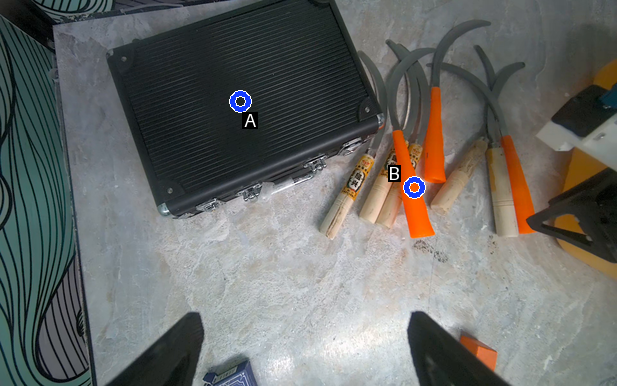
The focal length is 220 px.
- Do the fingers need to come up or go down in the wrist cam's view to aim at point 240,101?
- Up.
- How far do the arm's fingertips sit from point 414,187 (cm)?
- Roughly 25.0 centimetres.
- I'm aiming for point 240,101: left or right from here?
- Left.
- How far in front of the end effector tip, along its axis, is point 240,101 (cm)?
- Roughly 22.4 centimetres.
